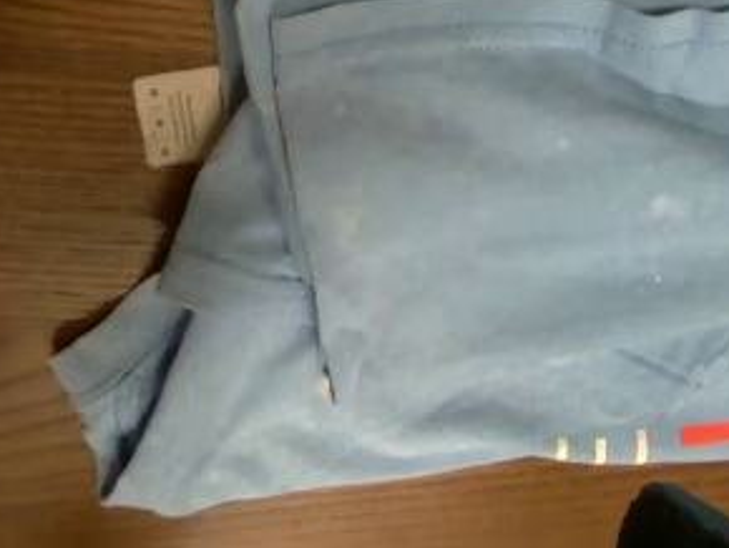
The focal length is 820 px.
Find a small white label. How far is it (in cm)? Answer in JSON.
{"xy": [177, 114], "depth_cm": 22.6}
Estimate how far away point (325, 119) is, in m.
0.208
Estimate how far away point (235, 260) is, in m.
0.229
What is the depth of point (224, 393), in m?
0.251
